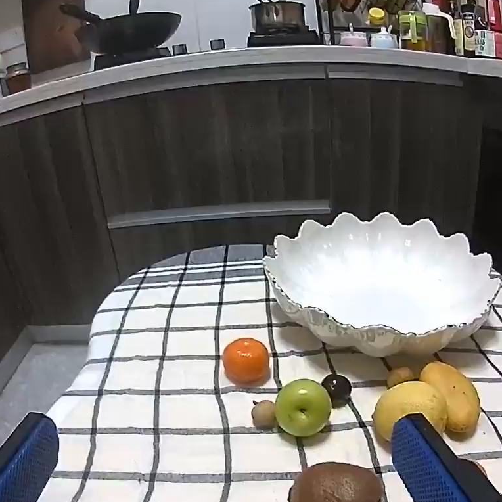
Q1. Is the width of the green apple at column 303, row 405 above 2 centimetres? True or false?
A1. True.

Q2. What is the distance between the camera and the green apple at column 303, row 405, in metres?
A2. 0.317 metres.

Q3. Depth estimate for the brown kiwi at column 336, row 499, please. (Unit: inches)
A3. 8.9 inches.

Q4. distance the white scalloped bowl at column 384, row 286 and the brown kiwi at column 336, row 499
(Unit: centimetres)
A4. 35.9 centimetres.

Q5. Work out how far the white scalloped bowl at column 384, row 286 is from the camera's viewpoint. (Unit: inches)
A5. 20.4 inches.

